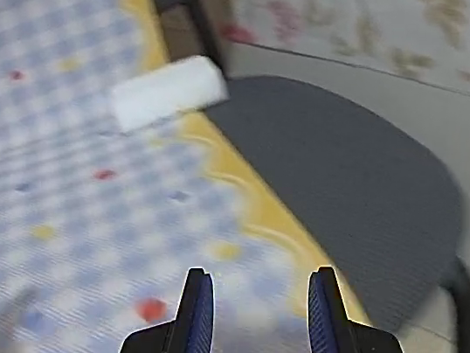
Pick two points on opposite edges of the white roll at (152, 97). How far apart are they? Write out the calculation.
Actual size ≈ 10.4 cm
Edge pixels: (112, 111), (221, 74)
Size in the image = √((221 - 112)² + (111 - 74)²) = 115 px
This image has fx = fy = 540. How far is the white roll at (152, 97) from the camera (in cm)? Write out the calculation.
Distance from the camera = focal length · actual size / size in the image = 540 · 10.4 / 115 = 48.8 cm
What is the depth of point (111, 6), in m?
0.507
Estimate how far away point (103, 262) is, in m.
0.319
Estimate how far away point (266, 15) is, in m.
0.698
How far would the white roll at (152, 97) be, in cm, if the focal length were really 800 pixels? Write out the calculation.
Distance from the camera = focal length · actual size / size in the image = 800 · 10.4 / 115 = 72.3 cm
